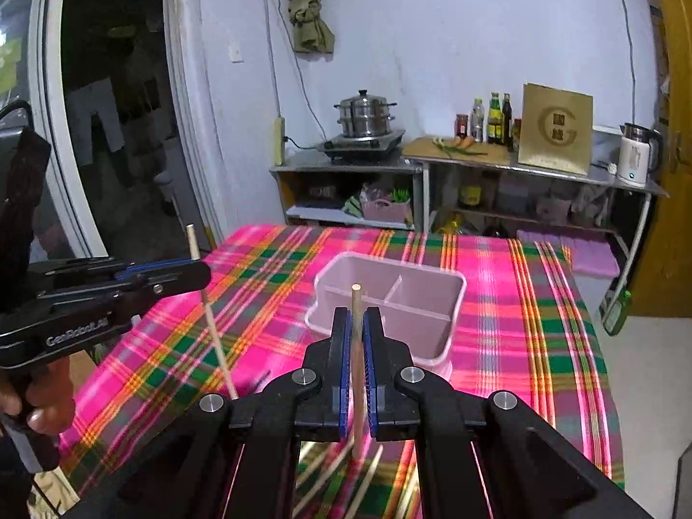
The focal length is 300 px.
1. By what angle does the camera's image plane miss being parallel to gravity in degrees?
32
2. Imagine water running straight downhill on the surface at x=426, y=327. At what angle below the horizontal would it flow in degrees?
88
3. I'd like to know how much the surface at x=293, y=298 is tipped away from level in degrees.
0
